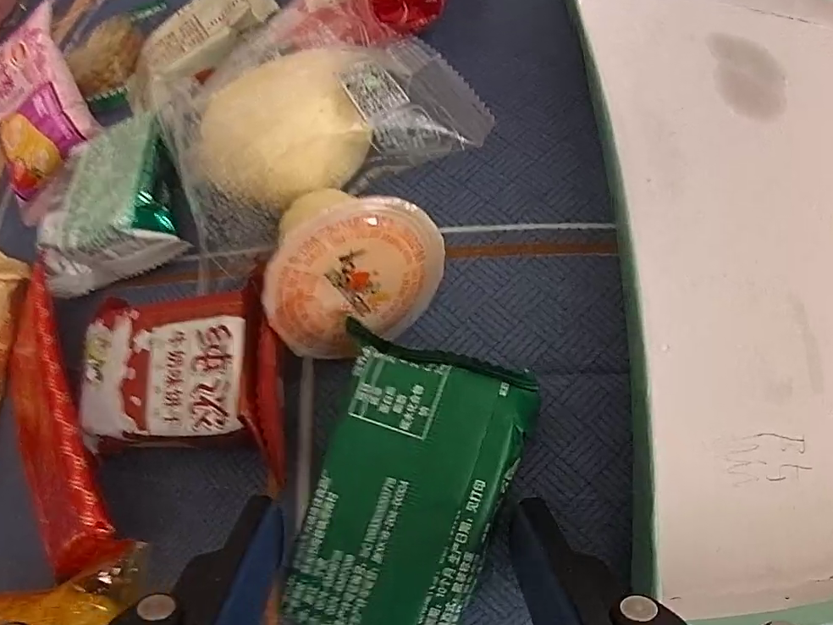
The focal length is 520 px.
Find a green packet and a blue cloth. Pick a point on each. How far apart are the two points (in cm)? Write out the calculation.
Green packet: at (408, 503), depth: about 10.9 cm
Blue cloth: at (518, 249), depth: about 14.2 cm
Offset in the image plane: about 7.1 cm
Depth offset = 14.2 - 10.9 = 3.3 cm
Straight-line distance = sqrt(offset in the image plane^2 + depth offset^2) = sqrt(7.1^2 + 3.3^2) = 7.8 cm
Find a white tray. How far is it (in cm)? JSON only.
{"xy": [806, 283], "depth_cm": 11.7}
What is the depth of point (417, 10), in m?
0.143
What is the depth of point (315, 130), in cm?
13.1
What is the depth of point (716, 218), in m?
0.128
